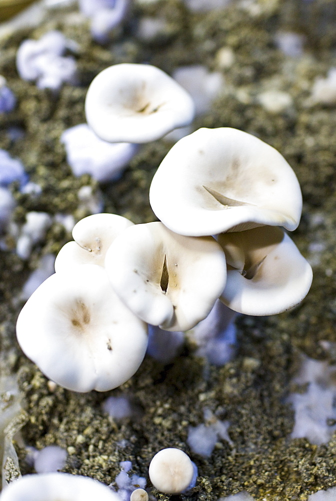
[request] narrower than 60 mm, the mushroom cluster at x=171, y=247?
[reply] no
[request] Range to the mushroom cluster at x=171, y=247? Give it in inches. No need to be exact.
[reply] 10 in
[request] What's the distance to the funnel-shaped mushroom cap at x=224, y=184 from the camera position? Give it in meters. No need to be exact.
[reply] 0.27 m
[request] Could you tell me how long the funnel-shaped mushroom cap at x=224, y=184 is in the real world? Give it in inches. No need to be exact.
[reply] 3 in
